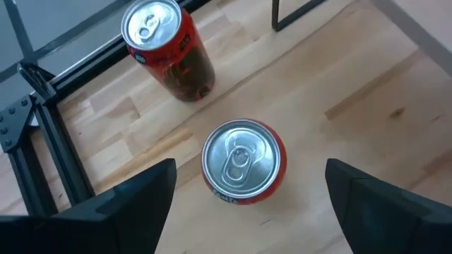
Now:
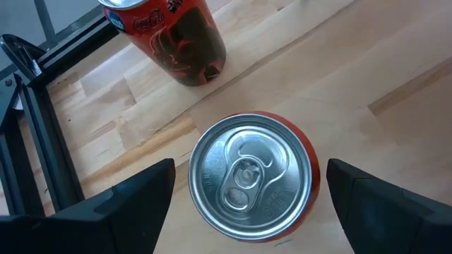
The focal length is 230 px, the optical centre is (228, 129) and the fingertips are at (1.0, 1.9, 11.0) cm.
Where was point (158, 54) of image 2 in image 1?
[167, 80]
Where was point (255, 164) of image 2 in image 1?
[245, 151]
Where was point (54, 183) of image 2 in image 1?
[72, 188]
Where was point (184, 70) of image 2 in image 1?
[184, 90]
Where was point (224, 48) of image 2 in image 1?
[213, 71]
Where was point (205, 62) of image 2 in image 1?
[201, 83]
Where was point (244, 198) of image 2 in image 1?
[239, 173]
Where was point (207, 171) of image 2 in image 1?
[214, 158]
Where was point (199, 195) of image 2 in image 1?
[209, 173]
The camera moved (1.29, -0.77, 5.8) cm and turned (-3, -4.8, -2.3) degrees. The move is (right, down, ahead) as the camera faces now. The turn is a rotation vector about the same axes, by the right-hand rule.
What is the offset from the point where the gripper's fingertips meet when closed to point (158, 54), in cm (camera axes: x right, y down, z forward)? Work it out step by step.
In image 1: (167, 80)
Lens distortion: small
With the camera's turn undone = (167, 80) rotated by (3, 4.8, 2.3) degrees = (189, 66)
Parallax in x = 189 - 158 = 31 px
Pixels from centre = 189 - 228 = -39 px
Depth = (focal length * move right - pixels from centre * move ahead) / parallax = (230 * 1.29 - (-39) * 5.8) / 31 = (296.7 - (-226.2)) / 31 = 522.9 / 31 = 16.9 cm
Right of the camera = (x - centre x) * depth / focal length = (158 - 228) * 16.9 / 230 = -5.1 cm
Down from the camera = (y - centre y) * depth / focal length = (54 - 129) * 16.9 / 230 = -5.5 cm
From the fingertips = (right, down, depth) - fingertips = (-5.1, -5.5, 16.9) - (1.0, 1.9, 11.0) = (-6.1, -7.4, 5.9) cm
Between the fingers? no
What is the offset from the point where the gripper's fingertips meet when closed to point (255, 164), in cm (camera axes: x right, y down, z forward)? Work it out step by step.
In image 1: (245, 151)
Lens distortion: small
With the camera's turn undone = (245, 151) rotated by (3, 4.8, 2.3) degrees = (264, 140)
Parallax in y = 140 - 164 = -24 px
Pixels from centre = 140 - 129 = 11 px
Depth = (focal length * move down - pixels from centre * move ahead) / parallax = (230 * (-0.77) - 11 * 5.8) / (-24) = (-177.1 - 63.8) / (-24) = -240.9 / (-24) = 10.0 cm
Right of the camera = (x - centre x) * depth / focal length = (255 - 228) * 10.0 / 230 = 1.2 cm
Down from the camera = (y - centre y) * depth / focal length = (164 - 129) * 10.0 / 230 = 1.5 cm
From the fingertips = (right, down, depth) - fingertips = (1.2, 1.5, 10.0) - (1.0, 1.9, 11.0) = (0.2, -0.4, -1.0) cm
Between the fingers? yes
